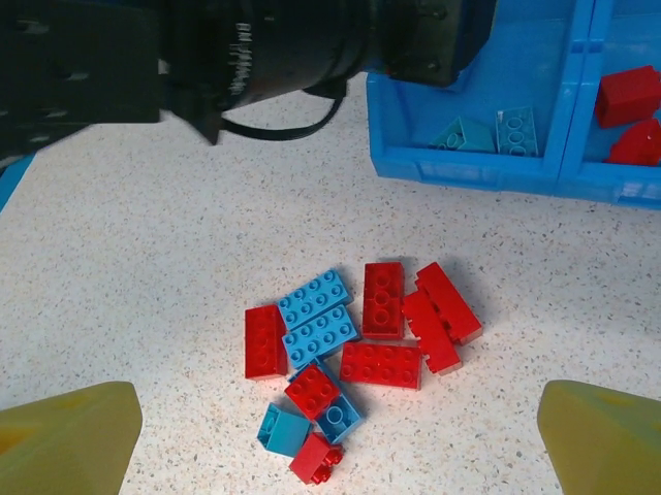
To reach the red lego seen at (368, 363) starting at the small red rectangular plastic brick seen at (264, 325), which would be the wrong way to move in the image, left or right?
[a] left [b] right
a
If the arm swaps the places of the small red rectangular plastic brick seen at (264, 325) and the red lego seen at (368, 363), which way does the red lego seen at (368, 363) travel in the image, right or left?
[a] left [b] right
a
